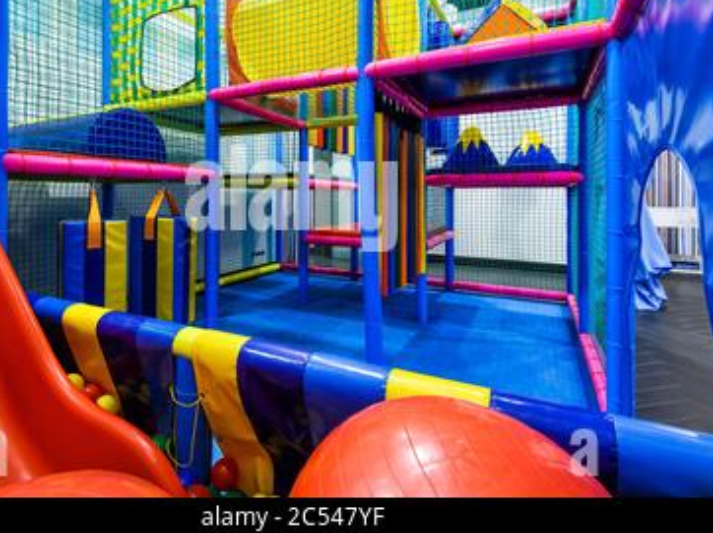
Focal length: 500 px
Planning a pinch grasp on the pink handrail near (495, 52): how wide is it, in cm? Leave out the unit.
10.7
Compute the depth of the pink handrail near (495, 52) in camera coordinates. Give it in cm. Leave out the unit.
269.9
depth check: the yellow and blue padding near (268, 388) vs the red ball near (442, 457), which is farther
yellow and blue padding
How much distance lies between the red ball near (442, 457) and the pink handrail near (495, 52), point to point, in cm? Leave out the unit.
232.2
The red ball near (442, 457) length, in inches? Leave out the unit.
24.1
